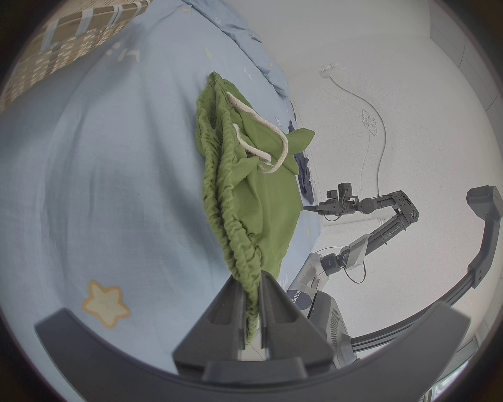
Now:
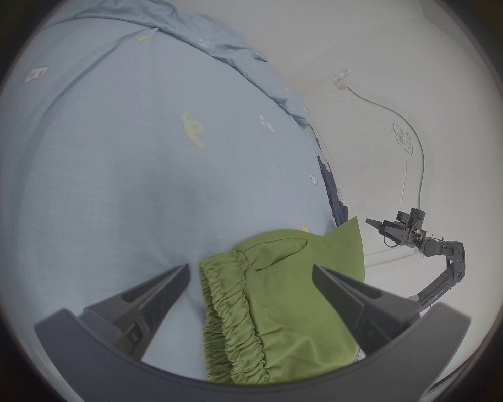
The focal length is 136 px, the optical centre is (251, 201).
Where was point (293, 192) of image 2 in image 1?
[256, 107]
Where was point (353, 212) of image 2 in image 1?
[317, 176]
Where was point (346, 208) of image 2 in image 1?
[306, 159]
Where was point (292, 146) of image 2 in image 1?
[264, 95]
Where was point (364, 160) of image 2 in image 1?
[331, 135]
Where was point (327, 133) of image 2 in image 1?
[304, 111]
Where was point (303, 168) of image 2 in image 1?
[270, 109]
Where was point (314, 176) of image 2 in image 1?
[279, 122]
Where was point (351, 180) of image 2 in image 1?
[318, 150]
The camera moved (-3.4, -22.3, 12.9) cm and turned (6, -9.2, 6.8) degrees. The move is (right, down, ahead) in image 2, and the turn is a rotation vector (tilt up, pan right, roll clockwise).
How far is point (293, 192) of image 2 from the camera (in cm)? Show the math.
Same point in image 1: (256, 107)
Lens distortion: too large to triangulate
Depth ≈ 24.4 cm
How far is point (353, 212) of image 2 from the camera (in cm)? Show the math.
Same point in image 1: (317, 176)
Lens distortion: too large to triangulate
Depth ≈ 73.8 cm
